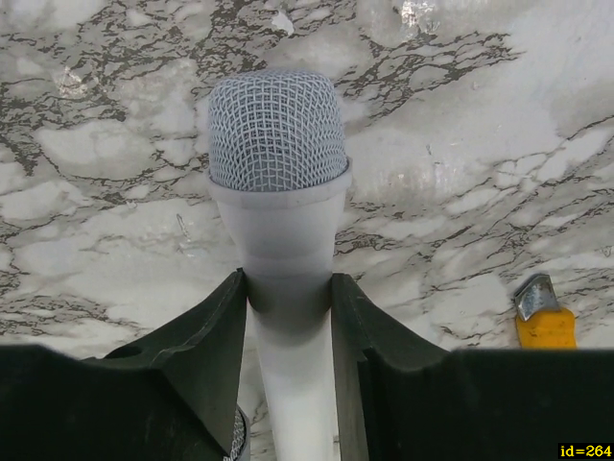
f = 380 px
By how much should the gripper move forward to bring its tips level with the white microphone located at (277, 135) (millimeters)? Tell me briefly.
About 7mm along the axis.
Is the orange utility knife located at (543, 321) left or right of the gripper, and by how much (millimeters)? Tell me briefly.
Approximately 127mm right.
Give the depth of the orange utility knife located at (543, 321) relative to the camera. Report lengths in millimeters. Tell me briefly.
192mm.
